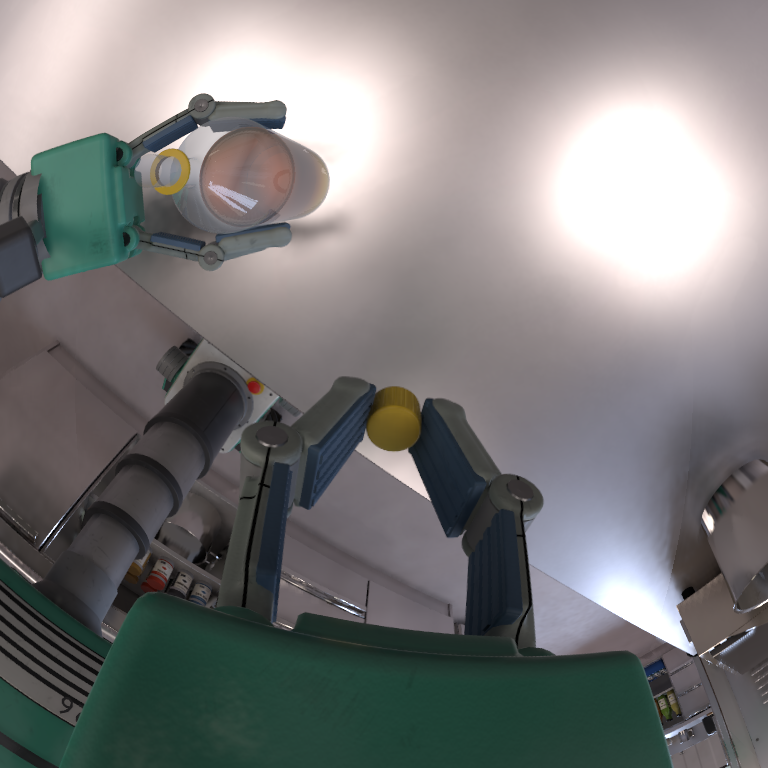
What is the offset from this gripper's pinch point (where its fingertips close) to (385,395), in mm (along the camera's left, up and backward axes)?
(2, 12, -2)

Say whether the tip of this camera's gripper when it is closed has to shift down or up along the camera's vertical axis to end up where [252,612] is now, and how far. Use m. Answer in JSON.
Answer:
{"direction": "down", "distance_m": 0.019}

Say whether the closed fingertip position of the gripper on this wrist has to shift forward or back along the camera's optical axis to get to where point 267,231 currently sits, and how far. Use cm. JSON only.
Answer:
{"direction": "forward", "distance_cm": 6.9}

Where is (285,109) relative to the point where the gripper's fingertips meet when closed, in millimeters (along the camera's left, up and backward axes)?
(55, 161, -43)

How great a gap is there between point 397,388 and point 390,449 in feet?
0.07

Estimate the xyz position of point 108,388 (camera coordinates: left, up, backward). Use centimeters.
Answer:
(118.5, -1.9, -140.5)

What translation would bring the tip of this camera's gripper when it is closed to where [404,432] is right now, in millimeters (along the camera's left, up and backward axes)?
(-4, 0, 1)

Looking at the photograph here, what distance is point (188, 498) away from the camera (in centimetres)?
142.8

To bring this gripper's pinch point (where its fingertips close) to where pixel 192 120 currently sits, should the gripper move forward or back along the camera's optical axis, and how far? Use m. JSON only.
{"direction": "forward", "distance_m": 0.031}

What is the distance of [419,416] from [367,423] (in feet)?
0.06

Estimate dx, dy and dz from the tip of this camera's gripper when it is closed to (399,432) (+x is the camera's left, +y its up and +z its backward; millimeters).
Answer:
(-2, 0, 1)

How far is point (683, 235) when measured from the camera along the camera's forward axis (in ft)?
0.90

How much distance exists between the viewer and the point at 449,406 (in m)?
0.12

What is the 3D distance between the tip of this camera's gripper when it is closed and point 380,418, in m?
0.007

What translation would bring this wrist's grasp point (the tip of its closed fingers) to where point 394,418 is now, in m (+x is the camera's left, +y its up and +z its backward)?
(-0.001, 0.005, 0.004)

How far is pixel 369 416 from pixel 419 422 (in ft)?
0.05

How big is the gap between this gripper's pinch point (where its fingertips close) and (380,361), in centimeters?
22.3

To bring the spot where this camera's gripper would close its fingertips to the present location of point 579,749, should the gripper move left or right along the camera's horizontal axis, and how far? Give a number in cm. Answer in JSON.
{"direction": "right", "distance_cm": 2.0}

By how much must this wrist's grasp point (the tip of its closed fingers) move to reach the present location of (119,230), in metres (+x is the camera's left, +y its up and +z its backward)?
(0.141, 0.096, -0.037)

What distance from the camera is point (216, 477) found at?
5.061ft
